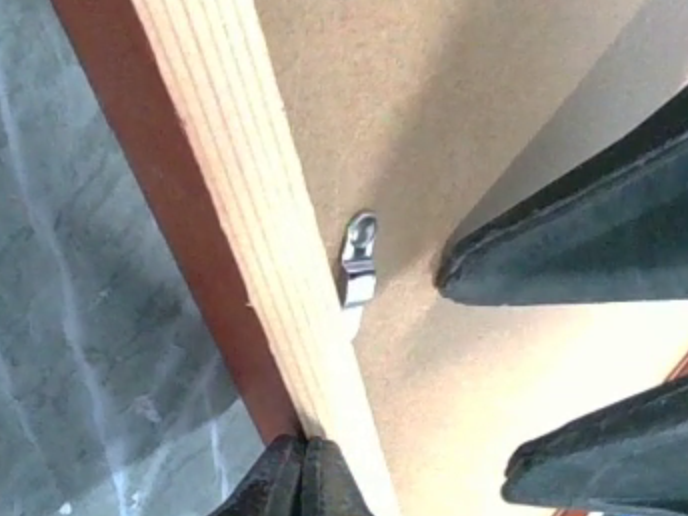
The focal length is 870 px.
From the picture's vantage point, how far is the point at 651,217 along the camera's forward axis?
6.22 inches

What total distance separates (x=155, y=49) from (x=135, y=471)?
7.8cm

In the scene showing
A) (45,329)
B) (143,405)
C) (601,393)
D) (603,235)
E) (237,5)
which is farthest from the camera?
(601,393)

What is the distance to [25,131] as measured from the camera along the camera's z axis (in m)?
0.10

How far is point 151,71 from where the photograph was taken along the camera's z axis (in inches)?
3.76

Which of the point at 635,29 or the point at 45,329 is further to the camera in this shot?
the point at 635,29

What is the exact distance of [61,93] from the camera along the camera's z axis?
0.10m

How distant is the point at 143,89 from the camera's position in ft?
0.33

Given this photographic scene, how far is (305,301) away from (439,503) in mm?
116

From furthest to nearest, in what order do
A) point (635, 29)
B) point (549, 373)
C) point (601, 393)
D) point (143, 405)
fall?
point (601, 393)
point (549, 373)
point (635, 29)
point (143, 405)

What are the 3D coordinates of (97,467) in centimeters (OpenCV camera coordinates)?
(-4.0, 3.4, 13.6)

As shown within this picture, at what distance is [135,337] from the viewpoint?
0.13m

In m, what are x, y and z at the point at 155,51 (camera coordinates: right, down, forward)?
(-0.020, -0.021, 0.093)

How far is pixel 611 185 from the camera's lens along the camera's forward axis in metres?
0.15

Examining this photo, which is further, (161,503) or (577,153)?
(577,153)

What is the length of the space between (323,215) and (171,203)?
3.0 centimetres

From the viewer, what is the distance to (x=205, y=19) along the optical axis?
0.10 m

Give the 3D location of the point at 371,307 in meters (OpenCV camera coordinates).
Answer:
(0.005, 0.009, 0.159)

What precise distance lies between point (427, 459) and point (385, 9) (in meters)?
0.11

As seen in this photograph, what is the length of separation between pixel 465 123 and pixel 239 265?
2.35 inches

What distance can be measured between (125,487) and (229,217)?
0.06m

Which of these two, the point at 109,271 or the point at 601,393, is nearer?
the point at 109,271

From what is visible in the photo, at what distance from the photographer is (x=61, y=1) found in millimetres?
99
